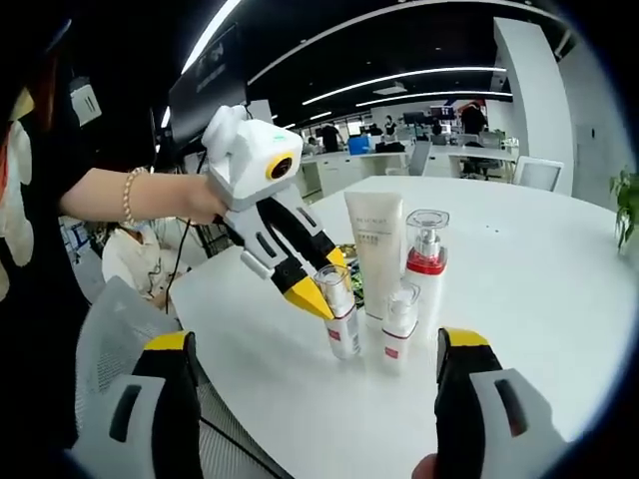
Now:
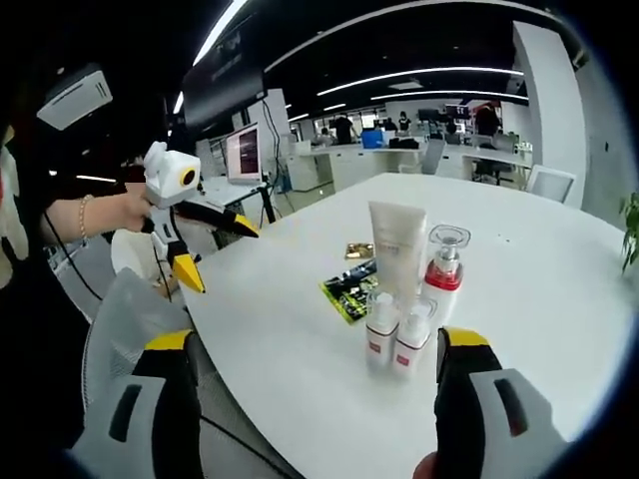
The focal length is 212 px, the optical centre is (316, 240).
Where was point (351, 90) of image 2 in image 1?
[337, 97]
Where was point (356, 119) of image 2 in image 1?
[343, 126]
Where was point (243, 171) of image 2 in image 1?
hidden
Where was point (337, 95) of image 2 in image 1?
[323, 103]
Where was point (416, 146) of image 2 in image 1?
[403, 149]
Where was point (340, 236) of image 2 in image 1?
hidden
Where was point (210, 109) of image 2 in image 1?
[197, 121]
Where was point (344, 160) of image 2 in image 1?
[332, 167]
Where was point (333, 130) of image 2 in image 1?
[320, 138]
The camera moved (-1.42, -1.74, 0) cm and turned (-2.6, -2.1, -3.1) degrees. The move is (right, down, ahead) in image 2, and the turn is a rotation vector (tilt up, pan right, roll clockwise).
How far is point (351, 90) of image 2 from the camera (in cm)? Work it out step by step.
Match in image 1: (337, 97)
Lens distortion: too large to triangulate
Depth: about 424.9 cm
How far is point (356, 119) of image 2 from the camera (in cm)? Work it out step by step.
Match in image 1: (343, 126)
Lens distortion: too large to triangulate
Depth: about 465.0 cm
